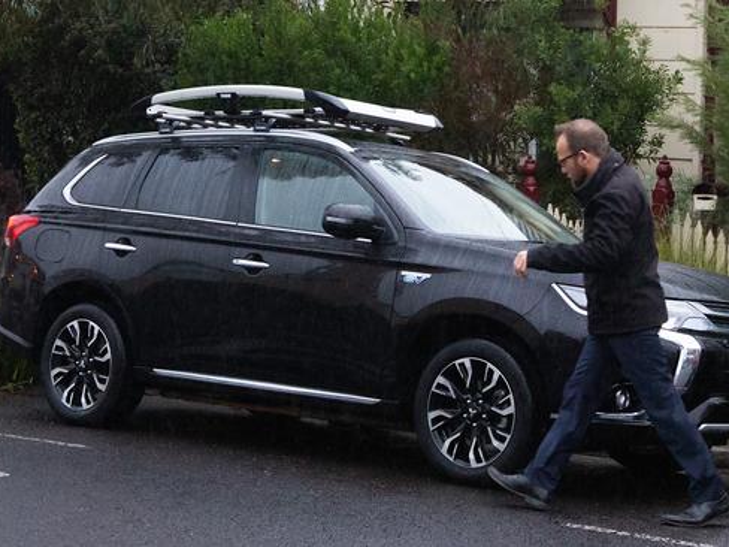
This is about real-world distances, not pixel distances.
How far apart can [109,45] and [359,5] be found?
3.11 m

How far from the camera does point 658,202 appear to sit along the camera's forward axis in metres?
13.9

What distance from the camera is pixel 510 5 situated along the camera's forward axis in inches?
650

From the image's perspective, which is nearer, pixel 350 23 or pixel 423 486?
pixel 423 486

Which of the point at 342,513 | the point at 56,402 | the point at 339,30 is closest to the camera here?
the point at 342,513

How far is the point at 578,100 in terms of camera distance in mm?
14983

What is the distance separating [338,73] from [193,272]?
16.2 feet

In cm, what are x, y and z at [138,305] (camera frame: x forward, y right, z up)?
(985, -132, -19)

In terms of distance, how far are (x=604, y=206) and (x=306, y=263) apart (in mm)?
2025

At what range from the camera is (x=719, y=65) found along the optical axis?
13.6 meters

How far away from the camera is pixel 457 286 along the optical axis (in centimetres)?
854

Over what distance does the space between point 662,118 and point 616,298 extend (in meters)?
7.93

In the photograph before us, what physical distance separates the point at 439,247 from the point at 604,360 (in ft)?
4.15

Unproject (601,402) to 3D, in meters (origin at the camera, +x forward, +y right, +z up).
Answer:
(8.06, 1.13, -0.62)

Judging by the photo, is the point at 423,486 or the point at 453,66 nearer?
the point at 423,486

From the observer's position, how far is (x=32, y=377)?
12160mm

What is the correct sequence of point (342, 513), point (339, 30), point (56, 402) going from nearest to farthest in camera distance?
point (342, 513) < point (56, 402) < point (339, 30)

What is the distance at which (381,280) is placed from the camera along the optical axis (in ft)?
29.0

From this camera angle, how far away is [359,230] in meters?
8.83

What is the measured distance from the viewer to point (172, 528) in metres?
7.46

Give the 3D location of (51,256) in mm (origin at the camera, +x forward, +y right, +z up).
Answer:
(10351, -1911, 105)

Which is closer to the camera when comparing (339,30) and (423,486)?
(423,486)

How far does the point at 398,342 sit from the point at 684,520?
1.82 m
